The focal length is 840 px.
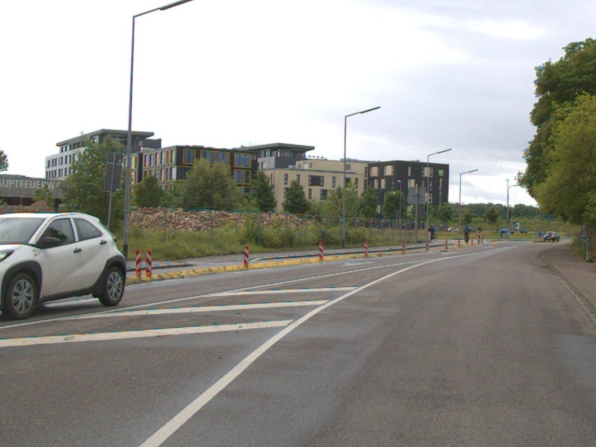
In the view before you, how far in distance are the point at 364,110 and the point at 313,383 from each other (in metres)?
47.6

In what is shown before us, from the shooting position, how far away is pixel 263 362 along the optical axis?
29.6ft

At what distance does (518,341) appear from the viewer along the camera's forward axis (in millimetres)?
11449

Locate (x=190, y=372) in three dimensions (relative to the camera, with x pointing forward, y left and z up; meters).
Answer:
(8.41, 1.05, -1.40)

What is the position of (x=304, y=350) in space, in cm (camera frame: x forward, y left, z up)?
(983, -8, -142)

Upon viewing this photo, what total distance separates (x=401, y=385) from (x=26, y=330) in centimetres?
519

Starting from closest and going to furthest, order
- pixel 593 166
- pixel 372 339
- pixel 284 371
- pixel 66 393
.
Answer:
pixel 66 393 → pixel 284 371 → pixel 372 339 → pixel 593 166

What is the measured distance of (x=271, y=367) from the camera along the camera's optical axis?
8.81m

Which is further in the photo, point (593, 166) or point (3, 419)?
point (593, 166)

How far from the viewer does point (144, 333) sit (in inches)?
429

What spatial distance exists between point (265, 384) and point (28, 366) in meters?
2.32

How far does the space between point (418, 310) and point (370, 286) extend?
518 centimetres

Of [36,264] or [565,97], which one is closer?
[36,264]

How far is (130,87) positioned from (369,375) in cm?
2347

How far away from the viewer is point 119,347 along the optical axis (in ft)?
31.8

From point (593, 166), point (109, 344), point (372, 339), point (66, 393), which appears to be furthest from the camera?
point (593, 166)

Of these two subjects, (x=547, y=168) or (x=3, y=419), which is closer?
(x=3, y=419)

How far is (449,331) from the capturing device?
12174 mm

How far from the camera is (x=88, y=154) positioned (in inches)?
1642

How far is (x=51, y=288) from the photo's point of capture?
12.9m

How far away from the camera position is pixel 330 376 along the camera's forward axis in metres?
8.33

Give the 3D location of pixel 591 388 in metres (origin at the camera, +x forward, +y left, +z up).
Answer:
(8.28, -2.95, -1.59)

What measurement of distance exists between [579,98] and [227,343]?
123ft
